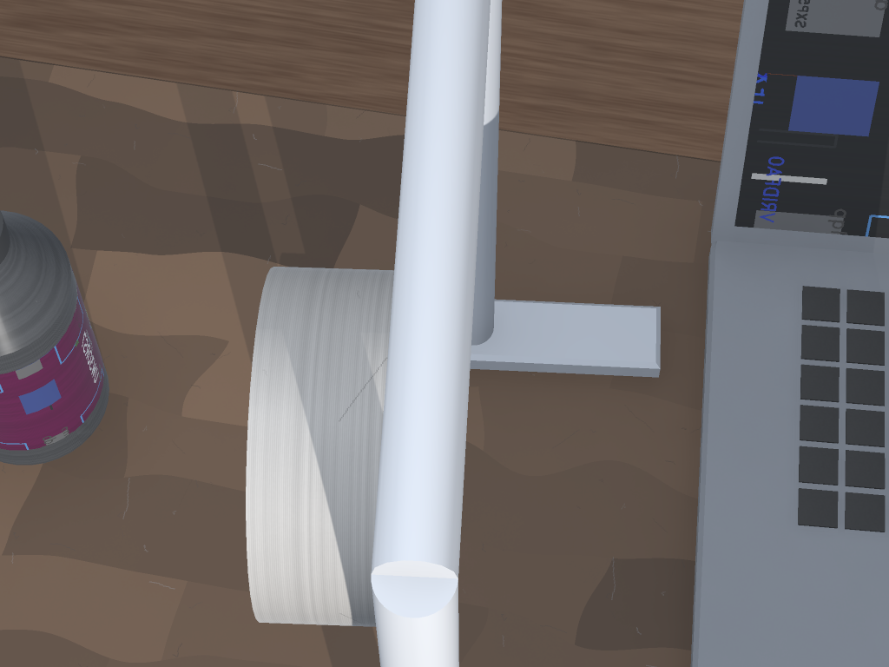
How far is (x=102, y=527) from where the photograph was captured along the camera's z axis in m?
0.868

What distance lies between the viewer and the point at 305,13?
5.858ft

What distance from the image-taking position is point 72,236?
93.3 cm

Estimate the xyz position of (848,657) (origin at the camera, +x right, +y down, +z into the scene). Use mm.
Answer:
(159, 128, 826)

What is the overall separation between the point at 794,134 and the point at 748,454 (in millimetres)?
134

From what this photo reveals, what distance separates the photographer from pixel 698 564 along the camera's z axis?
2.778ft

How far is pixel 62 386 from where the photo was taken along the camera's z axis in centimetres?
83.8

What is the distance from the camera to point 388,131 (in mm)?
958

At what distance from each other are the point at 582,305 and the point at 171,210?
190mm

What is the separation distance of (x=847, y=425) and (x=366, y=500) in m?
0.392

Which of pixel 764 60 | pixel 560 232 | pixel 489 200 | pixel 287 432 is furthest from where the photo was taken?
pixel 560 232

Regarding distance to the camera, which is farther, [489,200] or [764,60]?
[764,60]

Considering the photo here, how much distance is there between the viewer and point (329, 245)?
0.930 metres

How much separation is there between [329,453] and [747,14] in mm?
378

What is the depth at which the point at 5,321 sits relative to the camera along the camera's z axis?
79.1 centimetres

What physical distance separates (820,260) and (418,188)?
1.572 feet

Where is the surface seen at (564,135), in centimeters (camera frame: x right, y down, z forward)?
(9.9, -16.2, 172.5)

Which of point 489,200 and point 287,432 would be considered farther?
point 489,200

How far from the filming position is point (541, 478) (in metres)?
0.877

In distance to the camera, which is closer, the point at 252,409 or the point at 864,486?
the point at 252,409

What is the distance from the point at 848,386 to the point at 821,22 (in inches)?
6.07

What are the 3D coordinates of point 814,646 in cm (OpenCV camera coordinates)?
(14.6, 12.3, 82.9)

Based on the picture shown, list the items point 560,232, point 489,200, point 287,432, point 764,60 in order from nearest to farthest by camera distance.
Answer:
point 287,432 < point 489,200 < point 764,60 < point 560,232
